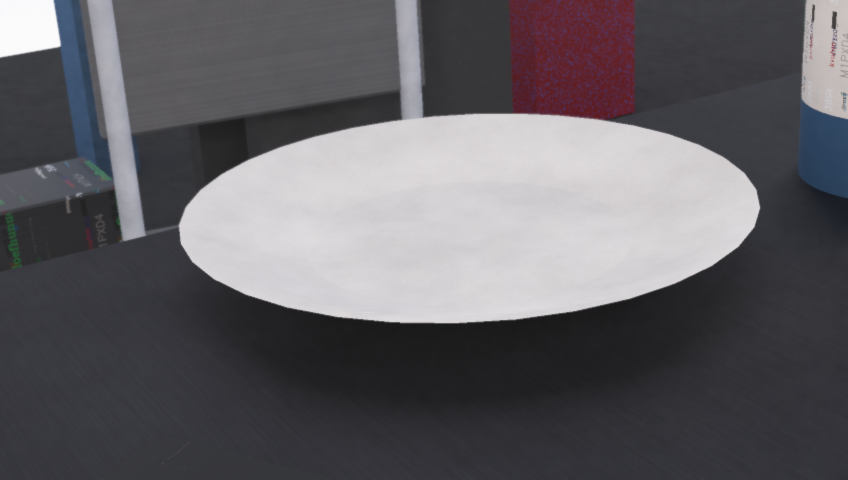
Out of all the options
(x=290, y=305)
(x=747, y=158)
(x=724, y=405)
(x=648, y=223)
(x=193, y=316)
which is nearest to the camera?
(x=724, y=405)

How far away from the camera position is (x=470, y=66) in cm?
192.1

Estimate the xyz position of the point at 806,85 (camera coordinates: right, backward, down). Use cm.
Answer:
(19.0, -68.2, -7.7)

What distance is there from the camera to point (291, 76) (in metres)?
1.725

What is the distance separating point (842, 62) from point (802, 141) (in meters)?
0.056

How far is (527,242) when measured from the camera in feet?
2.077

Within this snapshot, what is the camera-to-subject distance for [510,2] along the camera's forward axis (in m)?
3.425

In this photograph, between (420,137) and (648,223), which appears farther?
(420,137)

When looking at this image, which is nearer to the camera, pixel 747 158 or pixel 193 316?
pixel 193 316

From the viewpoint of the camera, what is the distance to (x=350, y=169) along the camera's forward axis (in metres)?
0.717

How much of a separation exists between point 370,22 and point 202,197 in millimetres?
1112

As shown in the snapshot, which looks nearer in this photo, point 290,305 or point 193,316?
point 290,305

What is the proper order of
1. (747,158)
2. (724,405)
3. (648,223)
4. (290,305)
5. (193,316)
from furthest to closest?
(747,158) > (648,223) > (193,316) > (290,305) > (724,405)

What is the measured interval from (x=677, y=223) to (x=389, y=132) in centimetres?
18.5

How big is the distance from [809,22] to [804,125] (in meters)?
0.053

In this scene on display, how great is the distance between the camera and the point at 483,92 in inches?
76.60

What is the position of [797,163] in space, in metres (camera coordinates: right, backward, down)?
(0.196, -0.723, -0.040)

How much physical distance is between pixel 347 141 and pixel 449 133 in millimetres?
56

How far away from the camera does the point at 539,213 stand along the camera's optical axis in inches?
26.22

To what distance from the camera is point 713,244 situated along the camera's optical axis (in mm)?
580

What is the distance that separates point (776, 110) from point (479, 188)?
0.214 metres

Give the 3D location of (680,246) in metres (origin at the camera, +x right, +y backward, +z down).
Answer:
(0.111, -0.598, 0.003)

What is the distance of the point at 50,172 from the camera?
89.54 inches
